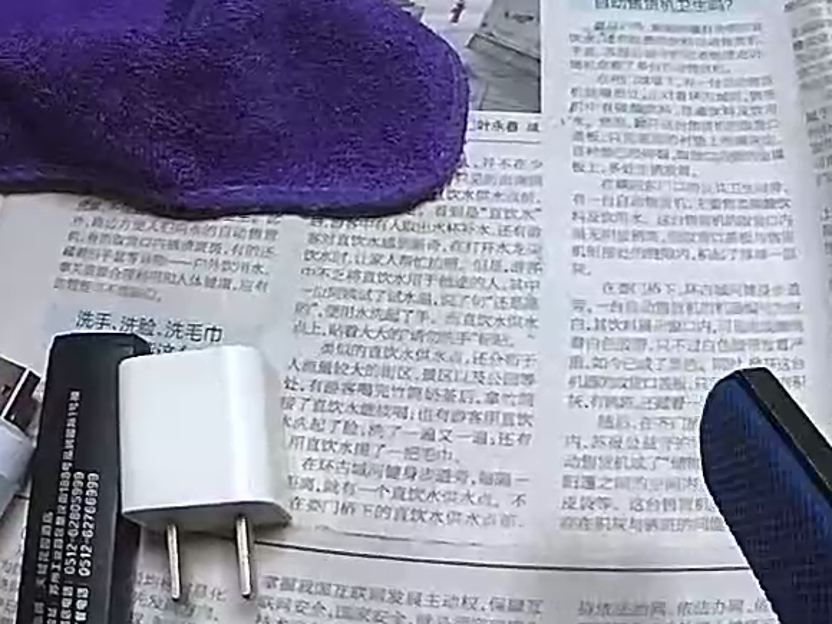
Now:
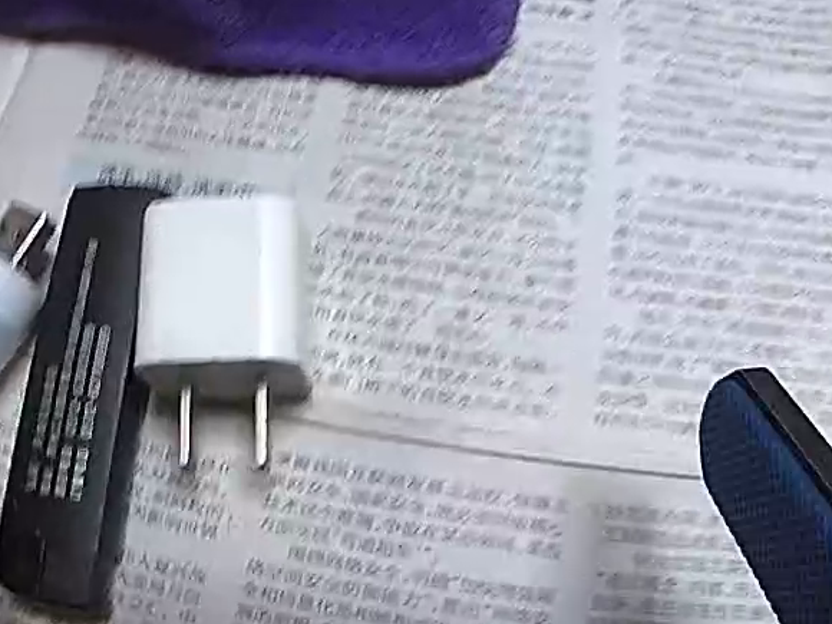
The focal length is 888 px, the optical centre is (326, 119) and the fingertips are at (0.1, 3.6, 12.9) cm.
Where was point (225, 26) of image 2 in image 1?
[183, 173]
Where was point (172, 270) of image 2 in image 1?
[149, 422]
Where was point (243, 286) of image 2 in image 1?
[215, 433]
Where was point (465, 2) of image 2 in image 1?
[412, 129]
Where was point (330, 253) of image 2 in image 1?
[299, 385]
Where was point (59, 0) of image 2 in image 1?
[23, 155]
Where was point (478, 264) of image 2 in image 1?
[440, 386]
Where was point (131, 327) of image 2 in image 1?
[116, 473]
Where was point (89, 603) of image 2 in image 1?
out of view
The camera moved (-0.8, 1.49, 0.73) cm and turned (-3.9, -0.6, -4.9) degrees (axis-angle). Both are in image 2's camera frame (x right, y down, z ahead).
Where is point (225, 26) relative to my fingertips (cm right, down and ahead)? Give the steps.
In image 1: (183, 173)
Lens distortion: small
Without the rotation = (183, 173) rotated by (3.9, 0.6, 4.9) degrees = (191, 101)
Disparity in y = 101 - 26 = 75 px
Pixels from centre = 101 - 119 = -18 px
Depth = (focal length * move down - pixels from centre * move ahead) / disparity = (888 * 1.49 - (-18) * 0.73) / 75 = (1323.12 - (-13.14)) / 75 = 1336.26 / 75 = 17.8 cm
Right of the camera = (x - centre x) * depth / focal length = (225 - 326) * 17.8 / 888 = -2.0 cm
Down from the camera = (y - centre y) * depth / focal length = (26 - 119) * 17.8 / 888 = -1.9 cm
Offset = (right, down, depth) - fingertips = (-2.0, -1.9, 17.8) - (0.1, 3.6, 12.9) = (-2.1, -5.5, 4.9) cm
Between the fingers? no
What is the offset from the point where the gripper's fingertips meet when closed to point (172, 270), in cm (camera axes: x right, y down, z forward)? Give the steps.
In image 1: (149, 422)
Lens distortion: too large to triangulate
Depth: about 14.0 cm
Right of the camera = (x - centre x) * depth / focal length = (172 - 326) * 14.0 / 888 = -2.4 cm
Down from the camera = (y - centre y) * depth / focal length = (270 - 119) * 14.0 / 888 = 2.4 cm
Offset = (right, down, depth) - fingertips = (-2.4, 2.4, 14.0) - (0.1, 3.6, 12.9) = (-2.5, -1.2, 1.1) cm
Between the fingers? maybe
